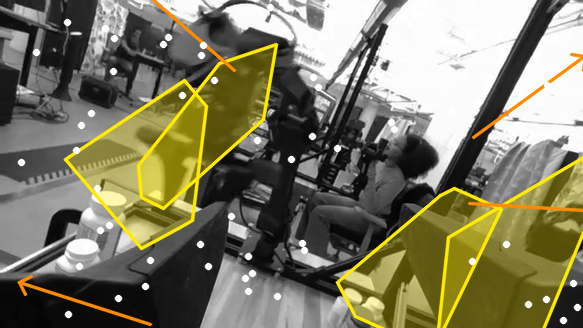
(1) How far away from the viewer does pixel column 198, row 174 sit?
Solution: Its depth is about 2.28 m.
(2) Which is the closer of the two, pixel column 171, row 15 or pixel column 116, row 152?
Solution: Closer: pixel column 116, row 152
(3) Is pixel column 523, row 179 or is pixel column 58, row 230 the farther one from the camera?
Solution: Looks like pixel column 523, row 179.
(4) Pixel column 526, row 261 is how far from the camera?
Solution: Depth: 0.06 m.
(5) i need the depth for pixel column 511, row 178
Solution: Depth: 2.66 m.
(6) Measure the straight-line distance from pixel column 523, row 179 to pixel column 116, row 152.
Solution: 4.01 m or so.
